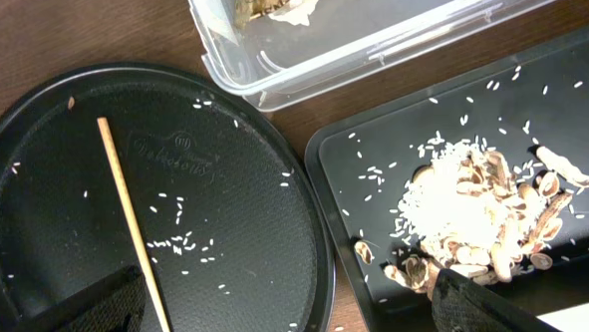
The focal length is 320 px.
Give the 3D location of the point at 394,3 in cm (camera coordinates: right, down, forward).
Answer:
(7.9, -12.9, 25.7)

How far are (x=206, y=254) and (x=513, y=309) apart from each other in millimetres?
268

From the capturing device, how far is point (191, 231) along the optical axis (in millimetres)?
297

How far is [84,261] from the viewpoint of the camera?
12.39 inches

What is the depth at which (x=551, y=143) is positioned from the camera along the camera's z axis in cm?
25.8

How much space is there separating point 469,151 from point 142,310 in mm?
259

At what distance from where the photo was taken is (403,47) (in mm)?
260

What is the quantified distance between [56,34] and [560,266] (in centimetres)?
48.8

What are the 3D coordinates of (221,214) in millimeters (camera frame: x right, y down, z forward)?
(-66, 44, 292)

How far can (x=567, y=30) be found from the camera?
0.25m

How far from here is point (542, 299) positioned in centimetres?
25.3

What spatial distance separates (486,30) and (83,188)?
381 millimetres

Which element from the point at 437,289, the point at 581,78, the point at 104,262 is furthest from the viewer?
the point at 104,262

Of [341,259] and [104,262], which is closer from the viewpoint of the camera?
[341,259]

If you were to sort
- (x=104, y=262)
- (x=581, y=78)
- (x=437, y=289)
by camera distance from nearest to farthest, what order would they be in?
(x=437, y=289) < (x=581, y=78) < (x=104, y=262)

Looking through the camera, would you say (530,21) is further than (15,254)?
No

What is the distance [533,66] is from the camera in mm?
254

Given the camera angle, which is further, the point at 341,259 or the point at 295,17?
the point at 341,259

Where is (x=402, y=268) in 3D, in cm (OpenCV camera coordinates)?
(9.3, 8.9, 28.3)

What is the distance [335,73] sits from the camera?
0.27 metres

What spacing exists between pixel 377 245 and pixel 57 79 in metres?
0.32

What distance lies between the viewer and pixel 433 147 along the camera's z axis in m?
0.27

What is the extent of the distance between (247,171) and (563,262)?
272 mm
